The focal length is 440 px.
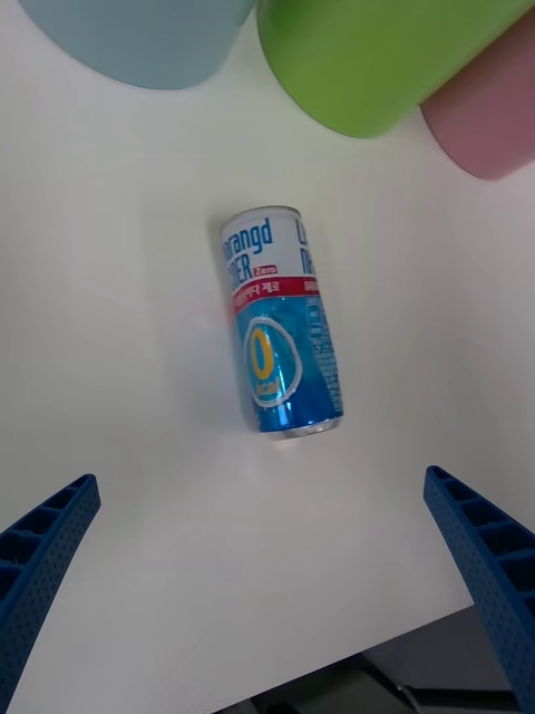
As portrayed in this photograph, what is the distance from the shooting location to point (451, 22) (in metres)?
0.258

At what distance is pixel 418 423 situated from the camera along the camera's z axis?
0.343 m

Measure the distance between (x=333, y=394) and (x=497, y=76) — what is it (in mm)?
302

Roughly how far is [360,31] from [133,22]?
0.141m

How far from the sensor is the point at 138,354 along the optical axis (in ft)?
0.836

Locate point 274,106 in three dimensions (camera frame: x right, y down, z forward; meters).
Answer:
(0.007, -0.193, 0.332)

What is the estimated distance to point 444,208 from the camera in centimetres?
40.0

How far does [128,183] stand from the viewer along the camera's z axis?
0.885 feet

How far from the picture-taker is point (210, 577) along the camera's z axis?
255 millimetres

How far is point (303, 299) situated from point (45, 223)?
0.152 m

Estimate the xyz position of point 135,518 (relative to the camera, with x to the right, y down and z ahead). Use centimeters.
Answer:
(-7.2, 8.8, 24.1)

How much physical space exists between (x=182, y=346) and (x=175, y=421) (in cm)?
4.5

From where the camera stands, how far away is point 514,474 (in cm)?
38.3

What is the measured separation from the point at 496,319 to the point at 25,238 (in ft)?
1.267

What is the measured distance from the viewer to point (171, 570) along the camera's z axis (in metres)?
0.246

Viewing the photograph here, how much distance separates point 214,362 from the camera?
0.903 feet

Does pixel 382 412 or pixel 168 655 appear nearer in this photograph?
pixel 168 655

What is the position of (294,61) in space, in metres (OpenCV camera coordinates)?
(0.021, -0.217, 0.317)

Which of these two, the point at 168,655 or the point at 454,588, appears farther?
the point at 454,588

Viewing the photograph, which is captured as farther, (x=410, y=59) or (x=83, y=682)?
(x=410, y=59)

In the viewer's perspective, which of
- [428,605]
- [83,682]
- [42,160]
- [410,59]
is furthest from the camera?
[428,605]

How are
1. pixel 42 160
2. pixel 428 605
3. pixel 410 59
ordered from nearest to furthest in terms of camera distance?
pixel 42 160 < pixel 410 59 < pixel 428 605

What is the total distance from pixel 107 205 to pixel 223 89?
0.132m
